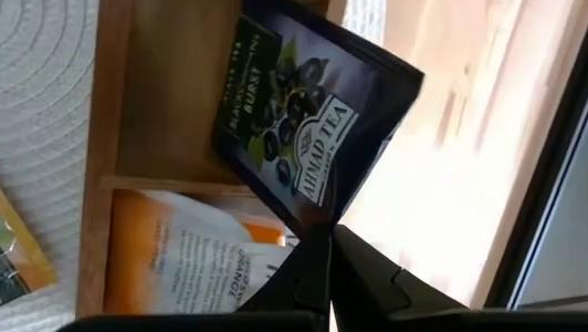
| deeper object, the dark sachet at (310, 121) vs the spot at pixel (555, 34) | The spot at pixel (555, 34). |
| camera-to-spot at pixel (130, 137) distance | 5.6 in. |
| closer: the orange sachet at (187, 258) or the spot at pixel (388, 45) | The orange sachet at (187, 258). |
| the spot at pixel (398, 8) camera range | 8.1 in. |
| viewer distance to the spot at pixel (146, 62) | 5.8 in. |
